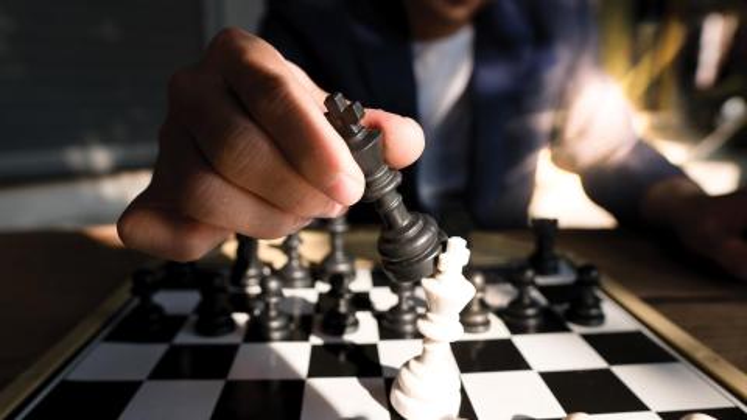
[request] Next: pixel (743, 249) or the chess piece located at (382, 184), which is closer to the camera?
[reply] chess piece located at (382, 184)
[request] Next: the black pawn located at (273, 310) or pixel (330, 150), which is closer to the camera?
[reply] pixel (330, 150)
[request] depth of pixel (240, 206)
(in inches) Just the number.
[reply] 9.7
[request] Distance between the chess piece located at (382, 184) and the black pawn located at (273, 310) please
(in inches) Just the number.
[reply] 3.8
